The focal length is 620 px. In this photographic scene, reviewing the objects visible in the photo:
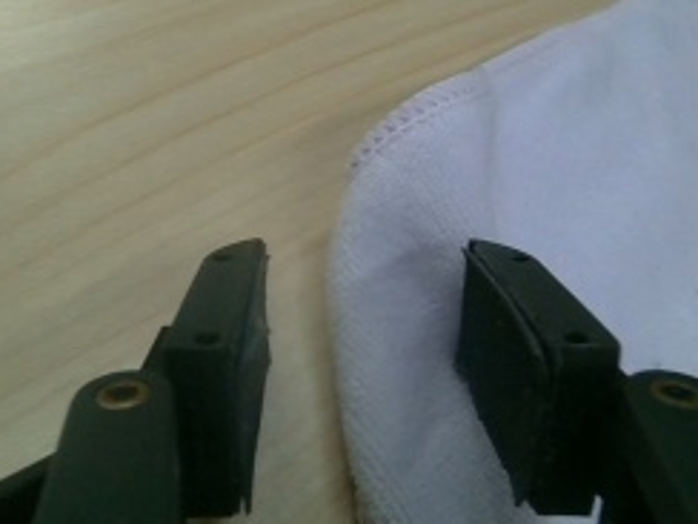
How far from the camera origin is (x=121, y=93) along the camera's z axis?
129 millimetres

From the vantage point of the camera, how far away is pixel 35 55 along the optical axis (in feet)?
0.41

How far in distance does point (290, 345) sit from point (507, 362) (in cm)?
3.3

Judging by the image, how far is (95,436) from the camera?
0.200ft

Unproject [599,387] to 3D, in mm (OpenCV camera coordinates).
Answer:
(29, 14, 73)

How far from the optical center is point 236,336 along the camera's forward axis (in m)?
0.07

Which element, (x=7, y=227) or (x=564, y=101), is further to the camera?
(x=564, y=101)

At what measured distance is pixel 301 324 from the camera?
3.92 inches

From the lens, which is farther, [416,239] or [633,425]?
[416,239]

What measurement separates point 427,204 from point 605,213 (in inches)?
2.66

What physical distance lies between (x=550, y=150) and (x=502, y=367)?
0.10 meters

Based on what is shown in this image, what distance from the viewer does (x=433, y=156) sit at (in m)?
0.13

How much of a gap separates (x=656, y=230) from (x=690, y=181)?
0.085ft

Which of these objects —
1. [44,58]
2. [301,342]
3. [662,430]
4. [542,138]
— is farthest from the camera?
[542,138]

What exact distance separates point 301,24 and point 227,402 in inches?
4.68

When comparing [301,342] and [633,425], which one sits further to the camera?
[301,342]

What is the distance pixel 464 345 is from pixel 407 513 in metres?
0.03

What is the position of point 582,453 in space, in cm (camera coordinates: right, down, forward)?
(2.8, 2.3, 7.6)

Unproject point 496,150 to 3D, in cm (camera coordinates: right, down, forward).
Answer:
(3.6, -2.8, 15.7)

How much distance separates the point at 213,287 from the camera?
84 mm

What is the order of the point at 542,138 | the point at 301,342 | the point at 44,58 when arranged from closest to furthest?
the point at 301,342 → the point at 44,58 → the point at 542,138

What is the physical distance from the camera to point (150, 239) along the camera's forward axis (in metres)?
0.11

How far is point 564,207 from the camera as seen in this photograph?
0.16 meters
